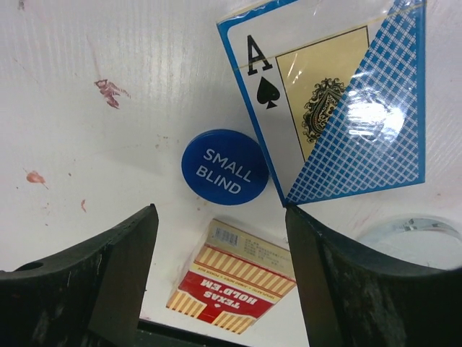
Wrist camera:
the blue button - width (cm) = 5
